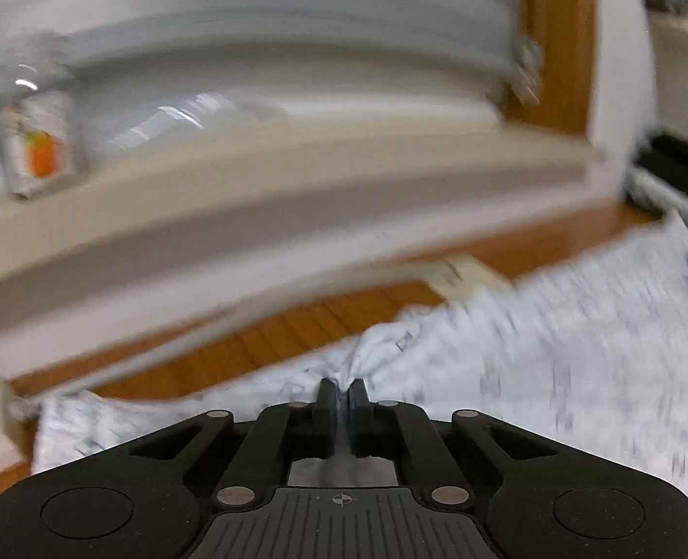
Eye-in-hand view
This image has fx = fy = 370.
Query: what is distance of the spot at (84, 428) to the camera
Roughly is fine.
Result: 0.12 m
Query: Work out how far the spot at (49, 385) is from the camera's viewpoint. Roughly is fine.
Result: 0.16 m
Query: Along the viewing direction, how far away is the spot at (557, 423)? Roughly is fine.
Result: 0.15 m
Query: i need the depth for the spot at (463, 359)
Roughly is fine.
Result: 0.18 m
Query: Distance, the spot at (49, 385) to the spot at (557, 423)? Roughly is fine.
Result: 0.28 m
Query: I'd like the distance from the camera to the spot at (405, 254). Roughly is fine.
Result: 0.31 m
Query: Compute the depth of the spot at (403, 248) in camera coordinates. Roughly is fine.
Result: 0.31 m
